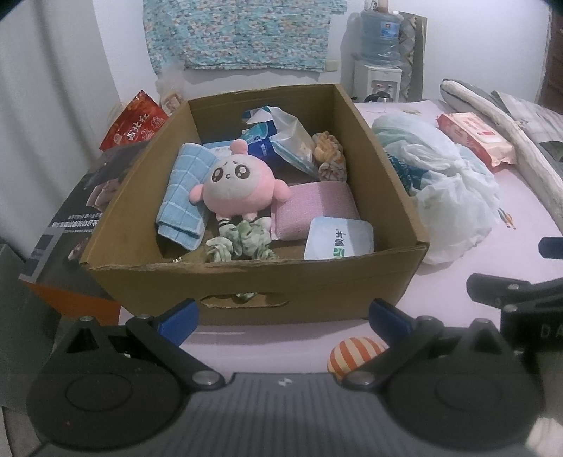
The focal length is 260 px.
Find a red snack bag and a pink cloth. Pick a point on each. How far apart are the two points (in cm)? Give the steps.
Red snack bag: pixel (135, 121), depth: about 112.9 cm
Pink cloth: pixel (315, 207), depth: about 31.1 cm
Offset in the image plane: about 100.8 cm
Depth offset = 112.9 - 31.1 = 81.8 cm
Total distance = sqrt(offset in the image plane^2 + depth offset^2) = sqrt(100.8^2 + 81.8^2) = 129.8 cm
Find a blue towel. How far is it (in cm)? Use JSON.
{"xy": [185, 197], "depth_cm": 32.7}
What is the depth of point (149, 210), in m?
0.293
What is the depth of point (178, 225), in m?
0.303
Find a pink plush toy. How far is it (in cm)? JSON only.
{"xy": [234, 185], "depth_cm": 30.7}
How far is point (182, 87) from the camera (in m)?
1.479
